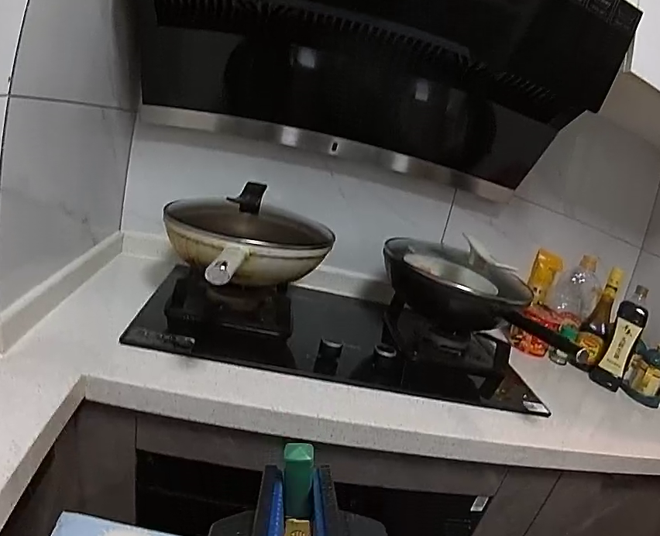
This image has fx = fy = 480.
> Quick sanity check: the spot at pixel (498, 384) more than 10 inches out from the camera? Return a boolean.
true
> Verify: the spot at pixel (559, 427) has smaller depth from the camera than the spot at pixel (18, 46). Return a boolean.
false
> Need the closer of the spot at pixel (391, 365) and the spot at pixel (97, 239) to the camera.
Between the spot at pixel (97, 239) and the spot at pixel (391, 365), the nearer to the camera turns out to be the spot at pixel (391, 365).
